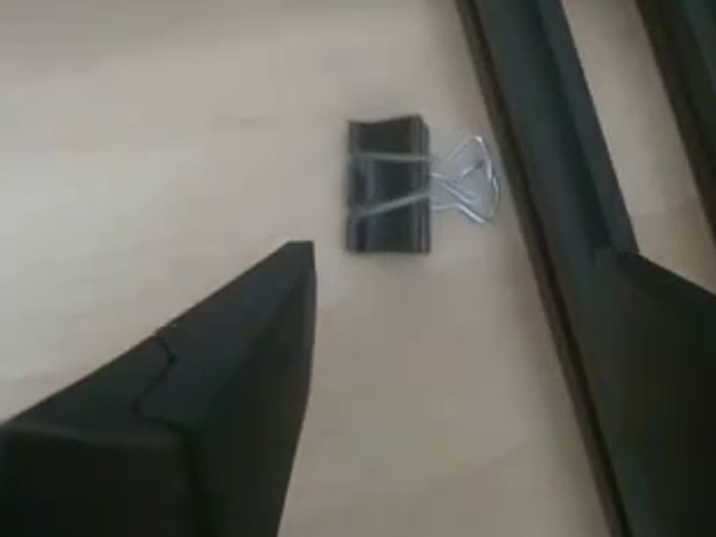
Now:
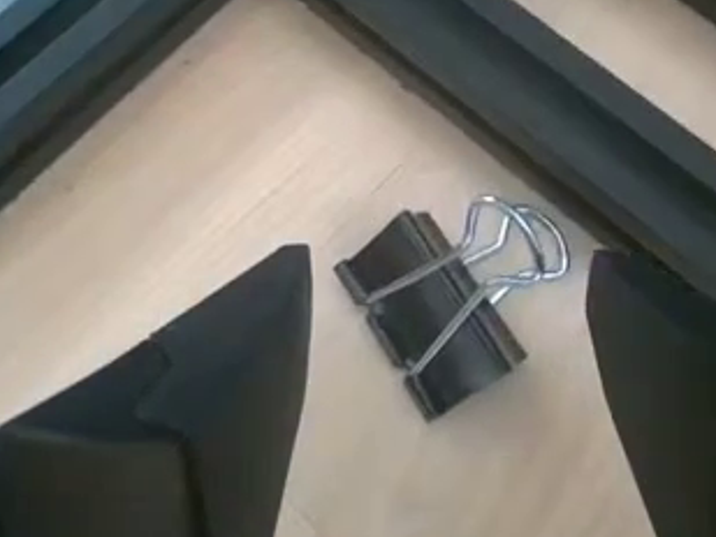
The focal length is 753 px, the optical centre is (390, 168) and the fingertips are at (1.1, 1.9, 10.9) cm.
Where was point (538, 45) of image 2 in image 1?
[570, 83]
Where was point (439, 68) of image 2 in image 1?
[498, 48]
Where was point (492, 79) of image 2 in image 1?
[525, 74]
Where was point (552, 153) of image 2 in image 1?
[530, 151]
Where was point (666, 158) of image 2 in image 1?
[599, 208]
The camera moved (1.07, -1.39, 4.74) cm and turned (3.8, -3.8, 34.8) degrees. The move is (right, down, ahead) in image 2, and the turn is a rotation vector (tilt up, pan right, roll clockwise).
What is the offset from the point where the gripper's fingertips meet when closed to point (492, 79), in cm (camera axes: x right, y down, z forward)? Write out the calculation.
In image 1: (525, 74)
Lens distortion: small
Corrected for the turn = (525, 74) rotated by (-3.8, 3.8, -34.8) degrees = (509, 46)
Disparity in y = 46 - 79 = -33 px
Pixels from centre = 46 - 168 = -122 px
Depth = (focal length · move down - pixels from centre · move ahead) / disparity = (753 · (-1.39) - (-122) · 4.74) / (-33) = (-1046.67 - (-578.28)) / (-33) = -468.39 / (-33) = 14.2 cm
Right of the camera = (x - centre x) · depth / focal length = (492 - 390) · 14.2 / 753 = 1.9 cm
Down from the camera = (y - centre y) · depth / focal length = (79 - 168) · 14.2 / 753 = -1.7 cm
Offset = (right, down, depth) - fingertips = (1.9, -1.7, 14.2) - (1.1, 1.9, 10.9) = (0.8, -3.6, 3.3) cm
Is that point where the fingertips would close? no
